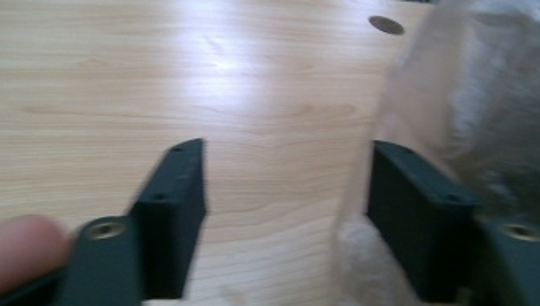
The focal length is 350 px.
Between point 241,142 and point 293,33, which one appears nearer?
point 241,142

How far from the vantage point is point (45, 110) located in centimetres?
23.1

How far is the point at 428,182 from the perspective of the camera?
0.079 meters

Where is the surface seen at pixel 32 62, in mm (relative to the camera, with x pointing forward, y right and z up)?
(261, -185, 71)

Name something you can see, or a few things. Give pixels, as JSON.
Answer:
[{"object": "clear bag", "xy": [497, 107]}]

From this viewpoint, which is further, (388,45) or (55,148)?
(388,45)

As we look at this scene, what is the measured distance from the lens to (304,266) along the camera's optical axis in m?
0.198

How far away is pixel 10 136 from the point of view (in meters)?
0.211

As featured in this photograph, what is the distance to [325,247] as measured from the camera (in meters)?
0.210

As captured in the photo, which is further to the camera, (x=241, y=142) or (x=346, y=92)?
(x=346, y=92)

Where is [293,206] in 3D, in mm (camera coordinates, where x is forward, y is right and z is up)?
(224, 15, -34)

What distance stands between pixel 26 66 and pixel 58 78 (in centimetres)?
2.8

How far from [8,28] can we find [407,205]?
345mm

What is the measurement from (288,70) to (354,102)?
0.225 ft

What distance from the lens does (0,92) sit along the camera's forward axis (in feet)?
0.764

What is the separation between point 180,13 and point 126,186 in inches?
8.97

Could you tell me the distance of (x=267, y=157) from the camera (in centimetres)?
24.7

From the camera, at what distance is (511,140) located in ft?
0.294
